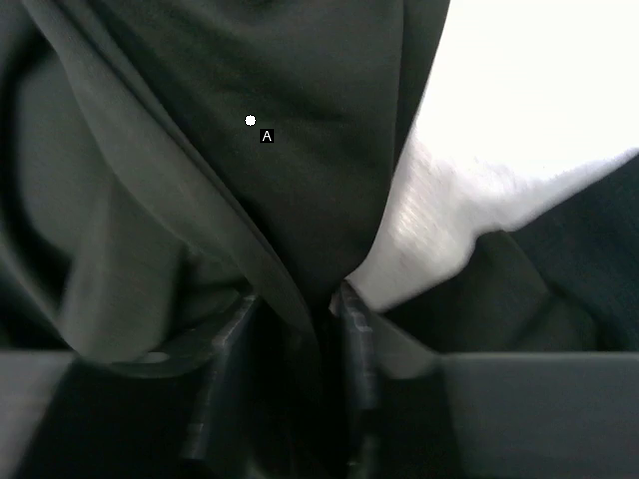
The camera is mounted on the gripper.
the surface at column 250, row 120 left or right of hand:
Left
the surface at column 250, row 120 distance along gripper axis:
32 mm
